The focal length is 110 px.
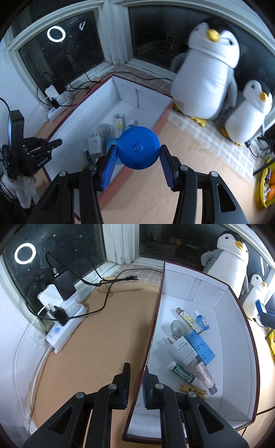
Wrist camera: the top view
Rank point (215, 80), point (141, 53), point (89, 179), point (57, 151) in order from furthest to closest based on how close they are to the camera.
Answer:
point (141, 53), point (57, 151), point (215, 80), point (89, 179)

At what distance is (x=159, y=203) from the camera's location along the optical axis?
0.19m

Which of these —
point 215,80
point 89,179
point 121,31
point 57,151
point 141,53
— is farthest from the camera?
point 141,53

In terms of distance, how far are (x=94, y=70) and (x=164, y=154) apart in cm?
52.6

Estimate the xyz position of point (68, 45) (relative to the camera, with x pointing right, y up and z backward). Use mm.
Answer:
(-296, 316, -297)

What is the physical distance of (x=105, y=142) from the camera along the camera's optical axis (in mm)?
278

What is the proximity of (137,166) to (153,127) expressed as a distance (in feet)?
0.29

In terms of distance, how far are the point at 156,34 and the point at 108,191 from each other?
51.0 cm

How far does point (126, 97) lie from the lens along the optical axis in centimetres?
33.7

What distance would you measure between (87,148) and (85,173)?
0.783 ft

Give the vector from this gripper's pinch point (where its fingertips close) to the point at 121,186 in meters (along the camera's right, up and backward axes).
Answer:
(-0.041, -0.127, -0.088)

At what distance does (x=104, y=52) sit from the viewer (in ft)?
1.49

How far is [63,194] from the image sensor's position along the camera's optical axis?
0.04 m

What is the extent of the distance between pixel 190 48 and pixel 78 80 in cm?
48.4

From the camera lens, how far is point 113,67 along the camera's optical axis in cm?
50.3

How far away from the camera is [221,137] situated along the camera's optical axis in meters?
0.26

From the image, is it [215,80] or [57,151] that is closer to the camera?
[215,80]

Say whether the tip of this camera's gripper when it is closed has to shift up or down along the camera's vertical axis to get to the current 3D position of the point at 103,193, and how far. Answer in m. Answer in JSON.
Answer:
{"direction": "down", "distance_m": 0.076}

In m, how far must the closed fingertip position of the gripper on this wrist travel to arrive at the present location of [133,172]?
0.14

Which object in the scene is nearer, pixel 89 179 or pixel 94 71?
pixel 89 179

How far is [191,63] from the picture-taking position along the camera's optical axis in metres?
0.21

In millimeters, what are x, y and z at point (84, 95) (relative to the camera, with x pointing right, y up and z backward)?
(-229, 104, -402)

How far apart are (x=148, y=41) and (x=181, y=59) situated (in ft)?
0.75

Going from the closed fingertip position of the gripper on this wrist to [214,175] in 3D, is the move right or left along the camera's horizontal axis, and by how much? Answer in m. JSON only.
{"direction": "right", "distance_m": 0.059}

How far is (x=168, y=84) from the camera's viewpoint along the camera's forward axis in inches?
15.74

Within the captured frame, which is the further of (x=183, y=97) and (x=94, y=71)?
(x=94, y=71)

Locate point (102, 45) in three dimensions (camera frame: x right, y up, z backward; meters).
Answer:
(-0.176, 0.371, -0.416)
